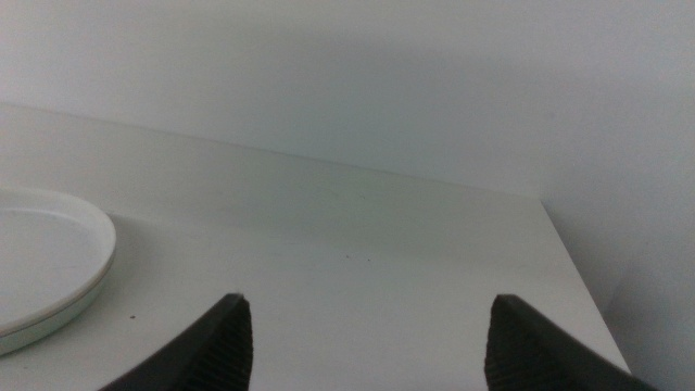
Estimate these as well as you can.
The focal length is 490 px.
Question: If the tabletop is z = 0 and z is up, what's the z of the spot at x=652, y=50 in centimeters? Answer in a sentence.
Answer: Its height is 20.4 centimeters.

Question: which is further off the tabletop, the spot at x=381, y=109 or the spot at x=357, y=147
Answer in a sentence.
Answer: It's the spot at x=381, y=109.

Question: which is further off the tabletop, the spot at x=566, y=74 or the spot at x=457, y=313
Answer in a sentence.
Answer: It's the spot at x=566, y=74.

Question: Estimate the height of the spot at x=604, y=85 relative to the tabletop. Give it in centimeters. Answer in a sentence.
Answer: It's 15.6 centimeters up.

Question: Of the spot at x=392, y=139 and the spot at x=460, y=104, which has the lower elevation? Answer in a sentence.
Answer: The spot at x=392, y=139 is lower.

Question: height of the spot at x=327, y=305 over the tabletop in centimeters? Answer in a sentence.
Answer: Its height is 0.0 centimeters.

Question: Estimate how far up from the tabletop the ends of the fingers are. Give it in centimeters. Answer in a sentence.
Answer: I'd estimate 17.2 centimeters.

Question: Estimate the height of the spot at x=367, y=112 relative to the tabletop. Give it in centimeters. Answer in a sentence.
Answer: Its height is 7.7 centimeters.

